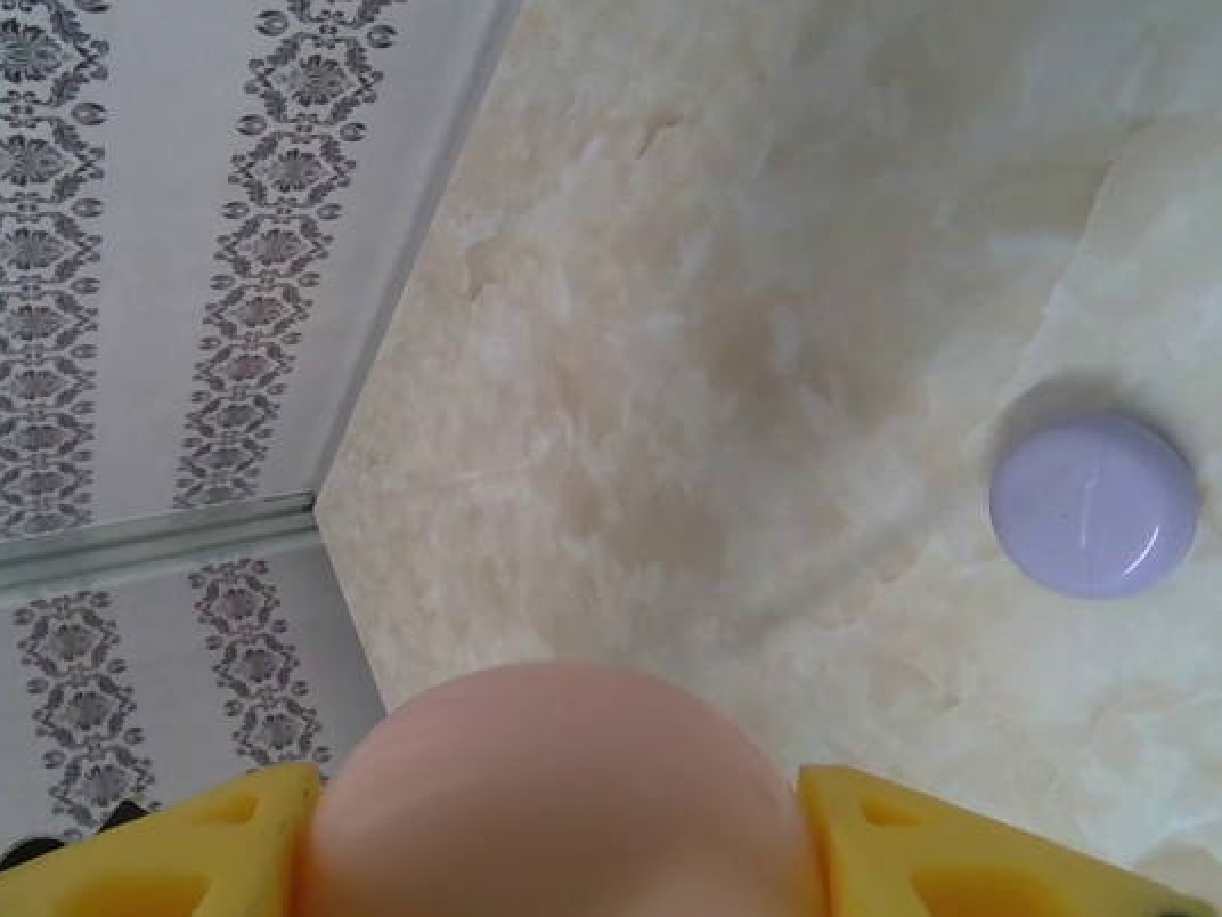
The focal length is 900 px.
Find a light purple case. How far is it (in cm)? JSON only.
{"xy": [1093, 505], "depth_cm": 22.6}
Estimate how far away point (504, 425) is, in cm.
49.4
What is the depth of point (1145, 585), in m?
0.224
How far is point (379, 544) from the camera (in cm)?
67.3
